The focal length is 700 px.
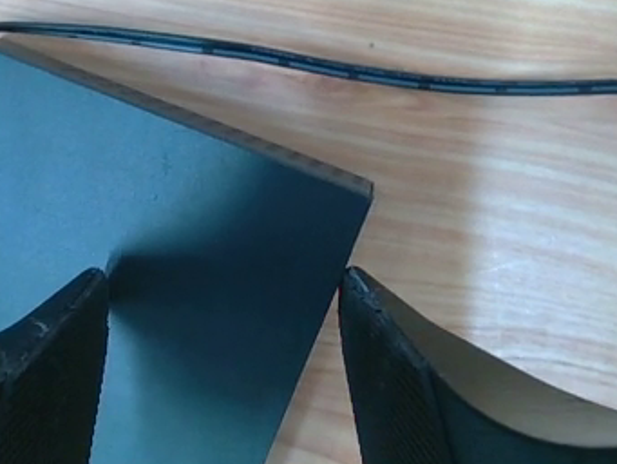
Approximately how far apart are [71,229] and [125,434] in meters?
0.05

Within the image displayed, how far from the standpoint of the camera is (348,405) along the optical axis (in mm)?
175

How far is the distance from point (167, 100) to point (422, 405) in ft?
0.33

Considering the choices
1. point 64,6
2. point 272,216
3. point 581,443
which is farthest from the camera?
point 64,6

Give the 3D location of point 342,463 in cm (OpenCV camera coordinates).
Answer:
(0.8, 5.7, 17.8)

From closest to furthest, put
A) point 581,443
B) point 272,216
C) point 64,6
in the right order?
point 581,443, point 272,216, point 64,6

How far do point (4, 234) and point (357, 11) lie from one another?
0.09 meters

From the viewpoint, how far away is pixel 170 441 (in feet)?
0.50

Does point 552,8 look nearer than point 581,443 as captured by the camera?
No

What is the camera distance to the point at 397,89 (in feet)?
0.52

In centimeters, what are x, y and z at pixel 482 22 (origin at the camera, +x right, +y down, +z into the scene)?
(3.7, -4.5, 15.4)

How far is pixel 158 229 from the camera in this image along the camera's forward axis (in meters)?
0.14

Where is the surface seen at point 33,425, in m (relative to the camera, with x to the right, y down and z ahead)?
(-0.036, 0.025, 0.089)

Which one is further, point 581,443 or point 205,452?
point 205,452

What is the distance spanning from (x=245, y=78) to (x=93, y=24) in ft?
0.13

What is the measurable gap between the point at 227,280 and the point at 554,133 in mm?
78

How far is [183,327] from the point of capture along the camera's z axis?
0.15 meters

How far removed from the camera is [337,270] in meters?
0.14

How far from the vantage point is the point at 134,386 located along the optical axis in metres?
0.15

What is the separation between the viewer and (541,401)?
8.3 centimetres

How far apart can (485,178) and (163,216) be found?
72 millimetres

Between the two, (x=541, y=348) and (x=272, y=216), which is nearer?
(x=272, y=216)

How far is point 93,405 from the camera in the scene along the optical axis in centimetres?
12.8
